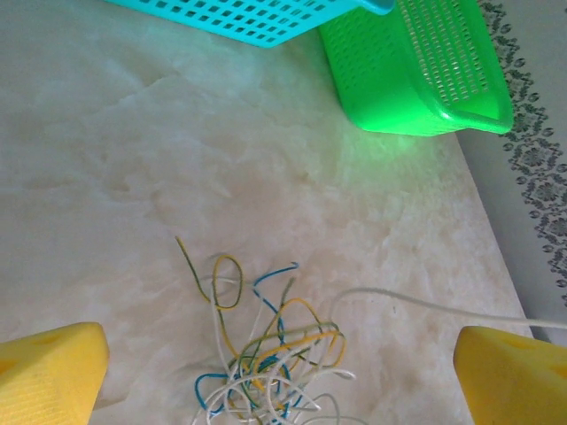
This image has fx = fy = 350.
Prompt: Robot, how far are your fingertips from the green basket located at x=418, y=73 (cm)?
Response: 25.5 cm

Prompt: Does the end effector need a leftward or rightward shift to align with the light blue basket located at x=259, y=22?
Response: left

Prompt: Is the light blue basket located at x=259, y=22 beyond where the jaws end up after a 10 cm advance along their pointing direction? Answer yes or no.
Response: yes

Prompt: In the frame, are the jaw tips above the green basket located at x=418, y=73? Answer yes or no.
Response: no

